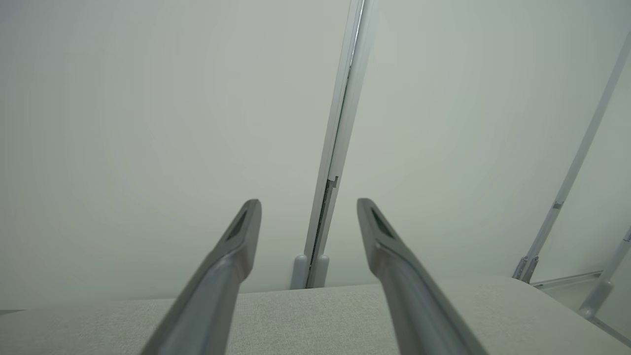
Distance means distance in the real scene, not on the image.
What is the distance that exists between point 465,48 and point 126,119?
86.0 cm

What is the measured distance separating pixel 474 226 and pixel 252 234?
39.27 inches

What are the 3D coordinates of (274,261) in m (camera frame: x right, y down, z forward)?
(-0.119, 0.212, 0.707)

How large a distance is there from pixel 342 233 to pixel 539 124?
2.563 feet

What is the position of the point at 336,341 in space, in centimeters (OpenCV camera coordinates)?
(3.0, 21.1, 32.8)

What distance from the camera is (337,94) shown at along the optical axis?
0.60 m

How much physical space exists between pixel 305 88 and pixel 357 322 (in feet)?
1.65

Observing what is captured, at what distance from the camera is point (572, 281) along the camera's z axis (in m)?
1.16

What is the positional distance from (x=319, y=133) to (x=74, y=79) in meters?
0.52

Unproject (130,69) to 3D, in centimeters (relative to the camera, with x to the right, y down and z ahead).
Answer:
(-37.1, -24.2, 46.7)

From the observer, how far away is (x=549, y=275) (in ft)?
3.59

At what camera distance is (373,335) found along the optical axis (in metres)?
0.35

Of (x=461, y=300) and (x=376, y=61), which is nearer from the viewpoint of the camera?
(x=461, y=300)

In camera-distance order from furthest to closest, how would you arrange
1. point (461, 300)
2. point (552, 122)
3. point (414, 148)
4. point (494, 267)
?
point (494, 267), point (552, 122), point (414, 148), point (461, 300)

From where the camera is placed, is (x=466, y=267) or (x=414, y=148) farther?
(x=466, y=267)

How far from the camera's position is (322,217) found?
0.72 m

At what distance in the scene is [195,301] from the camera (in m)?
0.06

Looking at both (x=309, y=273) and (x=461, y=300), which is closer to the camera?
(x=461, y=300)

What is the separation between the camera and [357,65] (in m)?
0.59

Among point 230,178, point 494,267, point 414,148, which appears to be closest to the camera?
point 230,178

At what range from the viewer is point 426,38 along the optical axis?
24.08 inches

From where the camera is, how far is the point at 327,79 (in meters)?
0.58

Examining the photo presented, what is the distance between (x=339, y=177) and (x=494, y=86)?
550 mm
